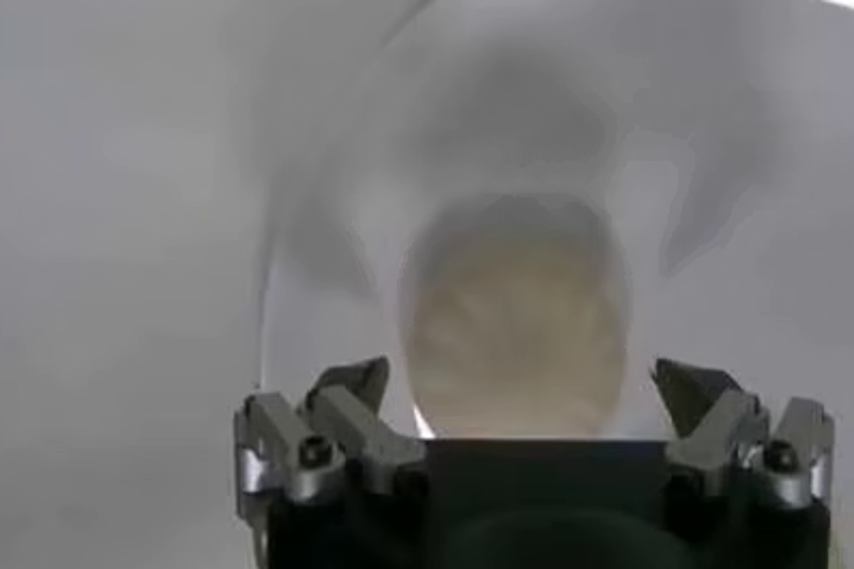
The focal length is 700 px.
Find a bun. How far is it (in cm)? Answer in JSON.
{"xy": [516, 316], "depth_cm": 26.0}
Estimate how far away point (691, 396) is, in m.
0.196
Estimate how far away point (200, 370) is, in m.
0.260
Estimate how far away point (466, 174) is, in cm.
25.8
